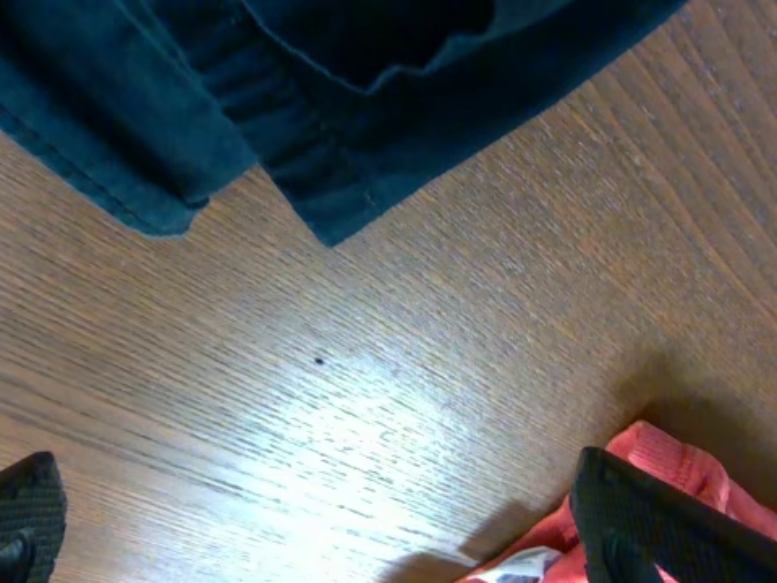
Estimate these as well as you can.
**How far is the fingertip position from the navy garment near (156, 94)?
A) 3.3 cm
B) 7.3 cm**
B) 7.3 cm

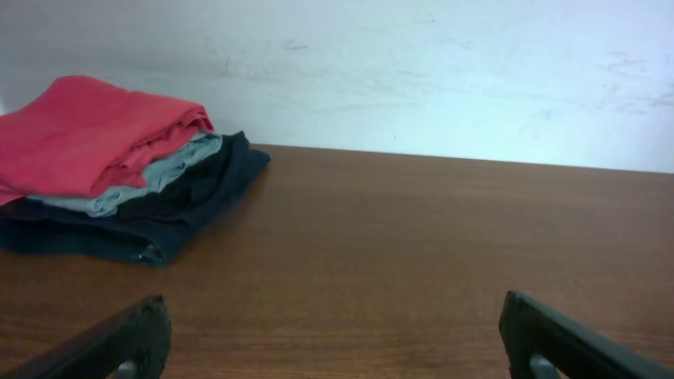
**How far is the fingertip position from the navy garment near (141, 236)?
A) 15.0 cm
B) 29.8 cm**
B) 29.8 cm

